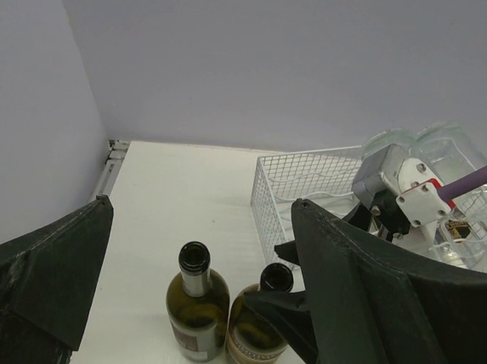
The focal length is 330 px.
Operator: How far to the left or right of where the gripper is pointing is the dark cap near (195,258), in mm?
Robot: left: 14 mm
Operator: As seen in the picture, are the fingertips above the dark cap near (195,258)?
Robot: yes
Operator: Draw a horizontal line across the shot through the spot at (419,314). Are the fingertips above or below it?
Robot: above
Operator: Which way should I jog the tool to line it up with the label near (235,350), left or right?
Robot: right
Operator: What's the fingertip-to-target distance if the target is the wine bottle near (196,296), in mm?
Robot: 230 mm
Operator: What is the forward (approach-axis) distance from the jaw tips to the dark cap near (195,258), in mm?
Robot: 48 mm
